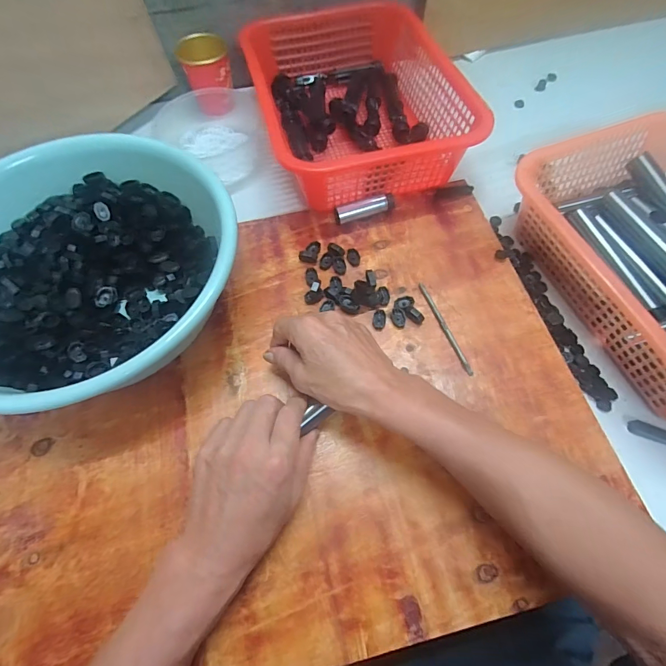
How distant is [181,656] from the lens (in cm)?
25.7

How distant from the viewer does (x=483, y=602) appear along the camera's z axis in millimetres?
309

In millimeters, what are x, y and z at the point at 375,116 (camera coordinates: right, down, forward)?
(61, -311, 550)

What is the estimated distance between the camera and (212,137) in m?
0.557

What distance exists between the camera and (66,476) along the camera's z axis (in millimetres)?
354

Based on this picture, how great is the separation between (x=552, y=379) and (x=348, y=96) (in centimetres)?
48.5

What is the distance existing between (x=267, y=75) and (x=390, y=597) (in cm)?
67.9

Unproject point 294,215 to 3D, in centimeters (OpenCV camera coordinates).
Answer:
(-5.0, -15.1, 49.2)

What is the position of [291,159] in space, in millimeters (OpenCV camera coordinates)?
(-45, -185, 409)

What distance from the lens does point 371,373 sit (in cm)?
31.0

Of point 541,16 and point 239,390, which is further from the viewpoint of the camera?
point 541,16

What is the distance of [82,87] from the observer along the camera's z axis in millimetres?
501

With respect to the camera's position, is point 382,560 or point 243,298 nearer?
point 382,560

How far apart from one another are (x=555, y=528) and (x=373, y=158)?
383 millimetres

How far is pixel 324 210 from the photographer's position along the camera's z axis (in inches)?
19.17

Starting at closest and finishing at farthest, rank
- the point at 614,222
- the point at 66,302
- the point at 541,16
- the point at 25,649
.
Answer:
the point at 25,649 → the point at 66,302 → the point at 614,222 → the point at 541,16

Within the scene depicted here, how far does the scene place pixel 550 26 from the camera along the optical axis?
968mm

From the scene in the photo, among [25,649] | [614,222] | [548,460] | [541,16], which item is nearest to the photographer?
[548,460]

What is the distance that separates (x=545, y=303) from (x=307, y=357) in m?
0.293

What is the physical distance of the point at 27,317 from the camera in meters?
0.389

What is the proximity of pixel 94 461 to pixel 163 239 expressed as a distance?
0.791 ft

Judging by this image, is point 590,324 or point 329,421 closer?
point 329,421

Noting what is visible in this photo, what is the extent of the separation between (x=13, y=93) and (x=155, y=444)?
18.43 inches
